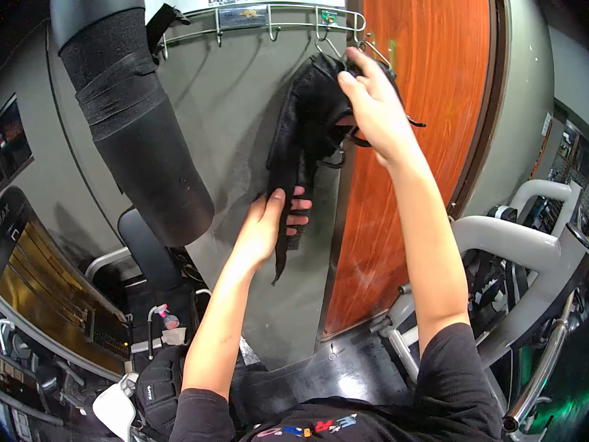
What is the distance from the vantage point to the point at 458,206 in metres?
0.812

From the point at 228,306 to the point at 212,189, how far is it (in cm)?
17.2

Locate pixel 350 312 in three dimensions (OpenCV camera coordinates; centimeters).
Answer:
(30.8, 49.7, 114.7)

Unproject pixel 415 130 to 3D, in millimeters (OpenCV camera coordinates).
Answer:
(305, -232, 477)

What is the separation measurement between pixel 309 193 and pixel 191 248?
0.789 feet

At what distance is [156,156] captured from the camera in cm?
19.3

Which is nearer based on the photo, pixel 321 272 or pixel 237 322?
pixel 237 322

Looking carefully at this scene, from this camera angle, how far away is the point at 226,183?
0.331 meters

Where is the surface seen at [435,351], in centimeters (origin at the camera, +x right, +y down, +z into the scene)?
(17.9, 16.0, 20.8)

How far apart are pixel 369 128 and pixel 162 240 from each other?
0.280 meters

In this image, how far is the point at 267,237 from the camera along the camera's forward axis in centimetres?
29.1

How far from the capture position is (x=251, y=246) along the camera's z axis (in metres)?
0.293

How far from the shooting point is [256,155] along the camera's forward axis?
1.063 feet

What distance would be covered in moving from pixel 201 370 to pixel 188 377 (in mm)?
36

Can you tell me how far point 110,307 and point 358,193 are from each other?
6.737ft

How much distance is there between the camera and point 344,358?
1266 millimetres

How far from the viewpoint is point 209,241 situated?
1.275 ft

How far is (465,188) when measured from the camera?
76.5cm

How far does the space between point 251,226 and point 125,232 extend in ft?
3.918
